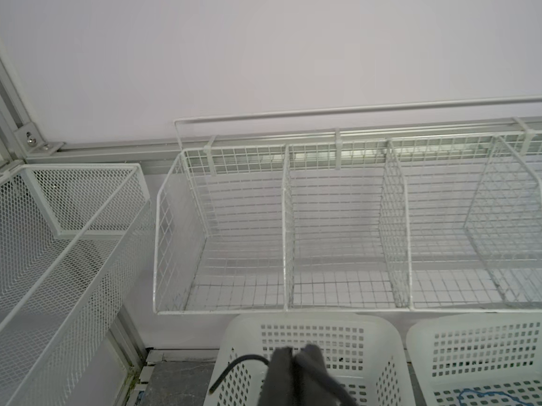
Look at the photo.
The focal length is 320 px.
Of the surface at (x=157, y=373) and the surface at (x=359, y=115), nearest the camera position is the surface at (x=359, y=115).
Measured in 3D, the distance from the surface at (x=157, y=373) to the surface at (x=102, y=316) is thirty-three centimetres.
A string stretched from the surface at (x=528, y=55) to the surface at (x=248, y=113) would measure twenty-nine centimetres.
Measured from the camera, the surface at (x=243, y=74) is thirty-four centimetres away.
